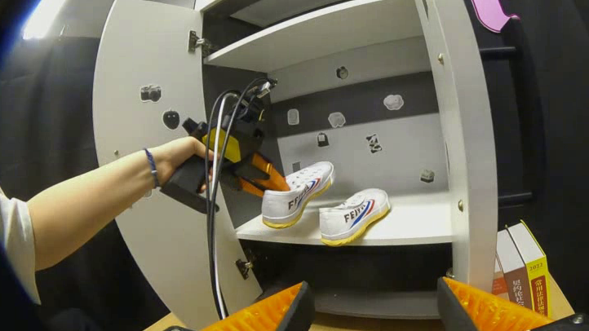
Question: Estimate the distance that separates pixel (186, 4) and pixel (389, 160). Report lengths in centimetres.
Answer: 77.7

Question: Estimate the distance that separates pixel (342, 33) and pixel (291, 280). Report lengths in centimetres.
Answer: 73.5

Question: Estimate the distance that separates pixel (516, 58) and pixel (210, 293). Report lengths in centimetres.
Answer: 106.3

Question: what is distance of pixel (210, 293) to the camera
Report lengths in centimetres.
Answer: 50.8

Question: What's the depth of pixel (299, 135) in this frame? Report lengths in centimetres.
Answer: 77.6

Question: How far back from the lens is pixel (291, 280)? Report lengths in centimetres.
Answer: 67.3

